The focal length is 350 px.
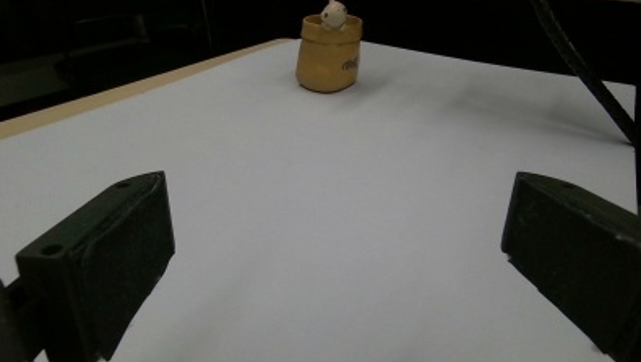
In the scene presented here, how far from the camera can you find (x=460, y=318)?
189 millimetres

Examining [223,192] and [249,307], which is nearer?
[249,307]

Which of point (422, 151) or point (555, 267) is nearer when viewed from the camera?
point (555, 267)

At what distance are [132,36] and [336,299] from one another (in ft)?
5.491

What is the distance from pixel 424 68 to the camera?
541mm

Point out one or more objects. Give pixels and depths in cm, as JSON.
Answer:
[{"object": "cup", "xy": [331, 57], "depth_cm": 42.0}]

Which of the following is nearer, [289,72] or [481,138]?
[481,138]

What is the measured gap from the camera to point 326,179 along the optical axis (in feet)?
0.959

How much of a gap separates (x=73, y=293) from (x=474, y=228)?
243 millimetres

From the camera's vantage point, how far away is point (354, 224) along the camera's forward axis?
249 millimetres

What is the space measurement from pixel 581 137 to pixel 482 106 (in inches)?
4.18

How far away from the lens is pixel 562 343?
0.180 meters

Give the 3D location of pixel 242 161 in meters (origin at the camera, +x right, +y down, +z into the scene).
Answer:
(-0.069, -0.017, 0.312)

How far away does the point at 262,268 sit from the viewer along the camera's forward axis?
213mm

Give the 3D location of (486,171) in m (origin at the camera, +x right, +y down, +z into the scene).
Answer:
(0.145, -0.009, 0.310)

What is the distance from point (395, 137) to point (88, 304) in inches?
12.80

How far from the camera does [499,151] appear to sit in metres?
0.339

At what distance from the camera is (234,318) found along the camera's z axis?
18.4 centimetres
